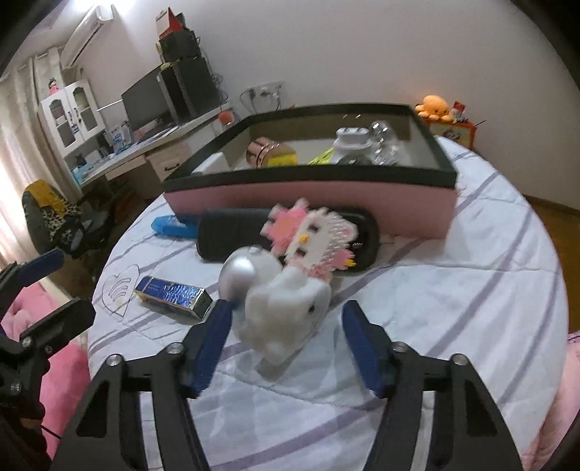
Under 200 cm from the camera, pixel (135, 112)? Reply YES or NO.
YES

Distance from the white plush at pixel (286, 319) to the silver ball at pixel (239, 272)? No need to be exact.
0.04 m

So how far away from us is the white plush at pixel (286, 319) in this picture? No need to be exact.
0.10 m

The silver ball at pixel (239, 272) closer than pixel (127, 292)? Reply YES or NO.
YES

